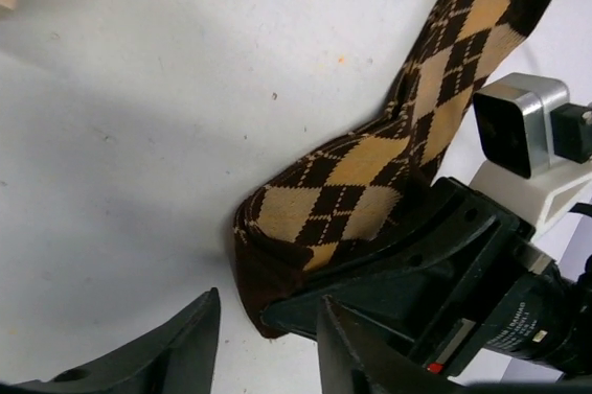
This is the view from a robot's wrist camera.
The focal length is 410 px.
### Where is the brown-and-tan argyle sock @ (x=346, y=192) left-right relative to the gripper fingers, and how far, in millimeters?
38 mm to the right

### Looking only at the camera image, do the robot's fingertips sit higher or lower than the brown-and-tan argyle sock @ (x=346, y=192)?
lower

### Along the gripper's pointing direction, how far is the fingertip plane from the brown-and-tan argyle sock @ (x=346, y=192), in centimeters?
~8.4 cm

